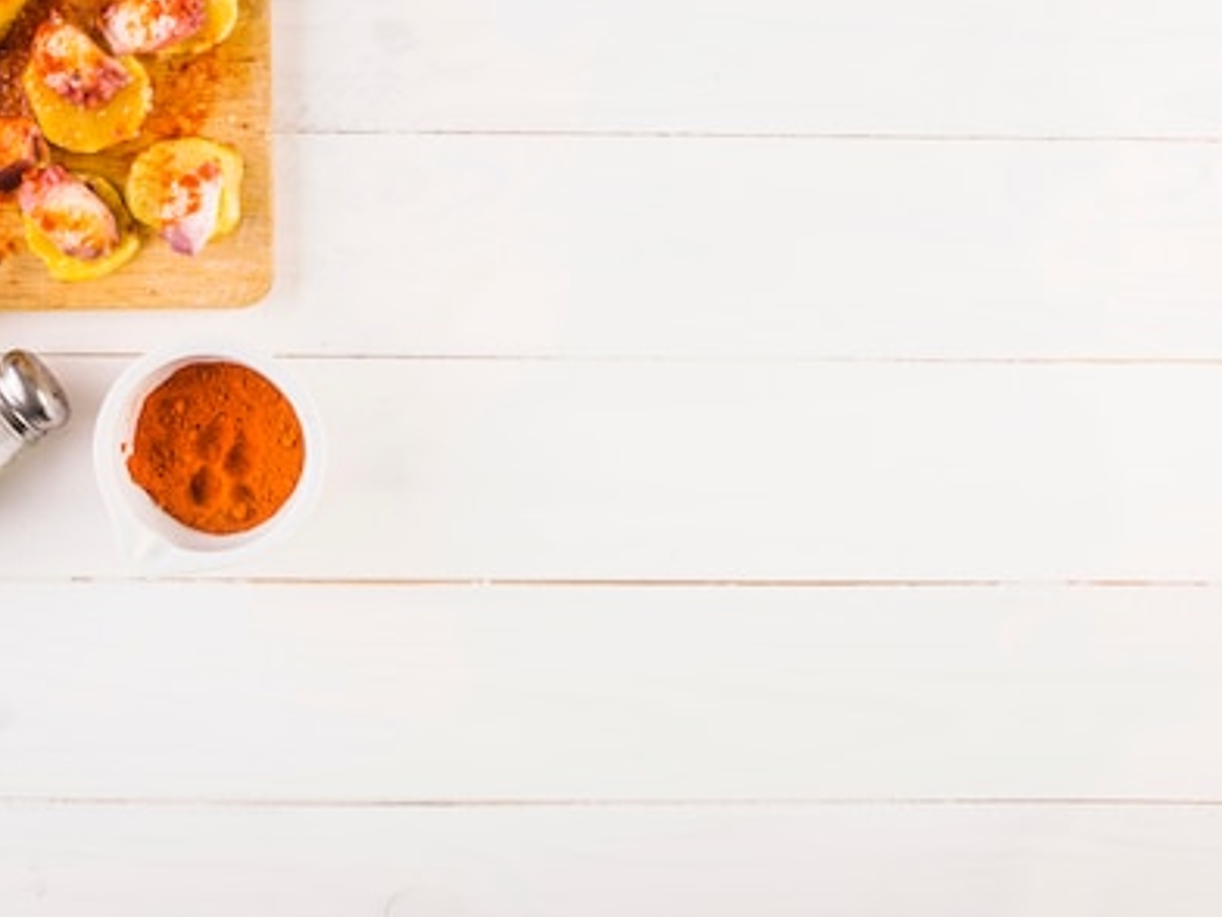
The distance between the lens and the potato slice with paprika at (82, 88) is 827 mm.
The distance between the lens and the white ceramic bowl at (141, 506) is 831 mm.
Measured point to point, the potato slice with paprika at (82, 88) and the white ceramic bowl at (141, 506) are 148 mm apart.
The distance of pixel (755, 644) from the bowl of paprika at (204, 460) is about 222 mm.
The bowl of paprika at (204, 460) has a depth from the camera of 830 mm.
Pixel (755, 644) appears at a camera distance of 889 mm.
Along the camera's viewing axis, pixel (556, 413) is 883 mm out.
From the lens, pixel (26, 616) is about 878 mm away.
